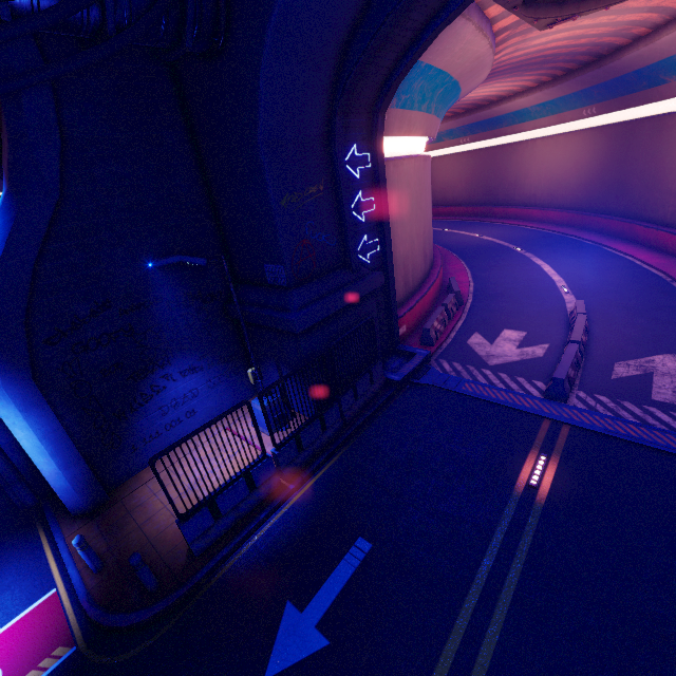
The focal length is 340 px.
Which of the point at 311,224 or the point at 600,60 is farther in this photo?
the point at 600,60

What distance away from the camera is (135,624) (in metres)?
6.72

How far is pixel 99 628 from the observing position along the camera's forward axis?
6871 millimetres

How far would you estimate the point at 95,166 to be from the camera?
839 centimetres

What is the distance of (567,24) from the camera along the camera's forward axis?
15.7 meters

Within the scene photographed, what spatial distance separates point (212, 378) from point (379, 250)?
25.3 feet

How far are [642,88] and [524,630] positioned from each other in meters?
30.6

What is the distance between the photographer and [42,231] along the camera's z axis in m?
7.63

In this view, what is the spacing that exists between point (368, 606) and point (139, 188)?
37.1ft

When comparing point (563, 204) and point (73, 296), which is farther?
point (563, 204)

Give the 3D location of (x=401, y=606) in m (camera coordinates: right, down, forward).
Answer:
(1.21, 5.09, 6.40)

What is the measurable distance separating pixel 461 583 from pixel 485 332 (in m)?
11.2

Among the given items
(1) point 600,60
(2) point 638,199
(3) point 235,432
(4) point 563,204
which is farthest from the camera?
(4) point 563,204

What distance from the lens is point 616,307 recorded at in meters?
15.7

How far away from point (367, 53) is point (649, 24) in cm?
1881

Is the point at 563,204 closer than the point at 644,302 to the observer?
No

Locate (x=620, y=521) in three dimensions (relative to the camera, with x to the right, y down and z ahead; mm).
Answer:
(6002, 3893, 7180)

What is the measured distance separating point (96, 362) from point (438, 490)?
379 inches

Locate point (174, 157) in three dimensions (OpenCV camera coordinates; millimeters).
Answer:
(-4689, -5174, 9711)

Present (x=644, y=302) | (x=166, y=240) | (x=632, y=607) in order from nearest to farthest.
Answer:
(x=632, y=607)
(x=166, y=240)
(x=644, y=302)

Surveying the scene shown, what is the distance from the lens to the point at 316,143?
9719mm

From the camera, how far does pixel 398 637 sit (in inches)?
236

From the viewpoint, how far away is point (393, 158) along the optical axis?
13805mm
